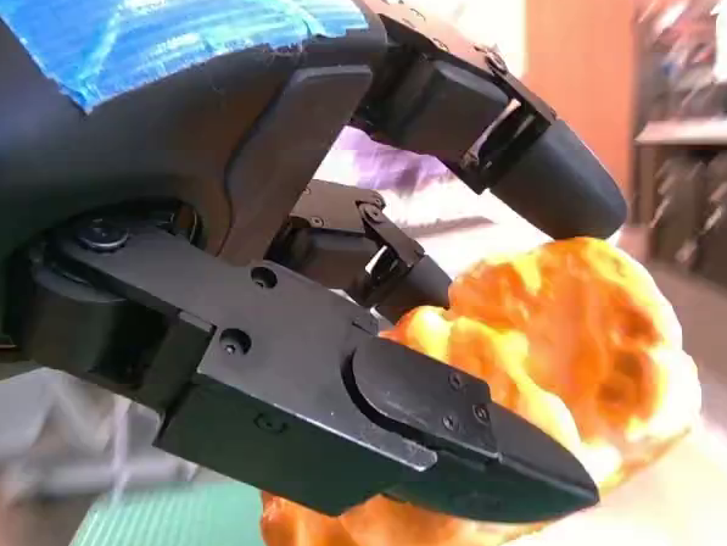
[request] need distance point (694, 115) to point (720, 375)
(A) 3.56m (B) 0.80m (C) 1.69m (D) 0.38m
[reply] (C) 1.69m
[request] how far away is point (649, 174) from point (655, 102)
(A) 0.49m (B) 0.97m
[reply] (A) 0.49m
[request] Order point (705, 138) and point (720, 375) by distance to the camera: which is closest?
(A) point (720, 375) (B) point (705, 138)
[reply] (A) point (720, 375)
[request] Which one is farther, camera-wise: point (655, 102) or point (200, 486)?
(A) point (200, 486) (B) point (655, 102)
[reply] (B) point (655, 102)
